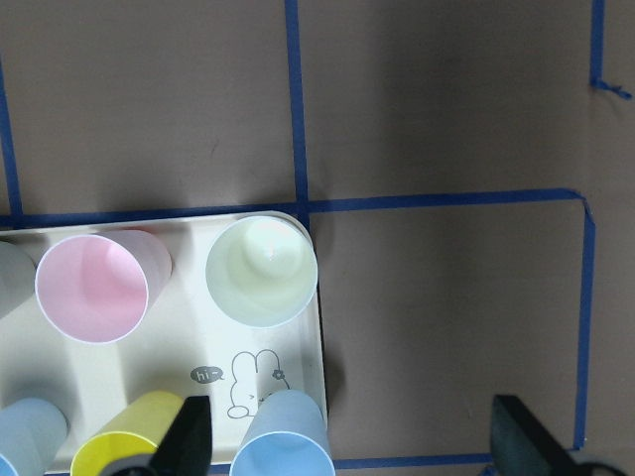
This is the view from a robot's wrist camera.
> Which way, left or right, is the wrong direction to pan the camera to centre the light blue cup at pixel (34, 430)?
right
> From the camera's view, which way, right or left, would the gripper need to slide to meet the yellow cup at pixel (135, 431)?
left
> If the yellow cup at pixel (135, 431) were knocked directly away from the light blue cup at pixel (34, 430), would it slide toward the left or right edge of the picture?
right
